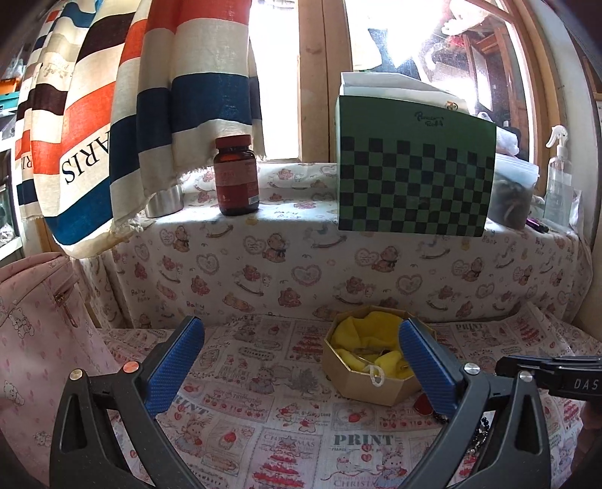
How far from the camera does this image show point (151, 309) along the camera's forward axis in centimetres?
35.0

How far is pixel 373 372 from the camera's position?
0.570 feet

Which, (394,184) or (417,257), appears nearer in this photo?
(394,184)

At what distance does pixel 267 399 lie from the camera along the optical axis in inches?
7.78

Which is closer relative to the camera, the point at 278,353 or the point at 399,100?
the point at 399,100

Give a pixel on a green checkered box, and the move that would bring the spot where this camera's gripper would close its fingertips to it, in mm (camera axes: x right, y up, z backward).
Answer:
(414, 176), offset (109, 106, -62)

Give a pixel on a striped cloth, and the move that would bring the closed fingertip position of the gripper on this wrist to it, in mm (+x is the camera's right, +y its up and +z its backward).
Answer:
(150,94), offset (-150, 192, -24)

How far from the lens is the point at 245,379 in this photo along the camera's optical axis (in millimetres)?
220

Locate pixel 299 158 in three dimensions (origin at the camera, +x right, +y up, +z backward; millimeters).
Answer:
(0, 166, -389)

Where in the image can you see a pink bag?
[34, 338]

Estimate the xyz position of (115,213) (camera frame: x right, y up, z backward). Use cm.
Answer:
(-20.6, 4.2, -19.5)

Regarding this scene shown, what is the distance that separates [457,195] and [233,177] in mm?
255

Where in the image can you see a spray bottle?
[558,187]

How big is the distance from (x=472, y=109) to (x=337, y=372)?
1.11m

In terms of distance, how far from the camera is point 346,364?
7.74 inches

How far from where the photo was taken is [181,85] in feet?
0.57

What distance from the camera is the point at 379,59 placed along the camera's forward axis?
0.42 metres

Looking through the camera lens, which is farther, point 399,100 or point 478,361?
point 478,361

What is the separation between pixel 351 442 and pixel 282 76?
53.7 centimetres

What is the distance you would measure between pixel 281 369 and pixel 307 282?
112 mm

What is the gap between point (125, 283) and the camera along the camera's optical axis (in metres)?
0.32

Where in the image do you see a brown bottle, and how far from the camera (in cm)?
(236, 176), 26.4 cm
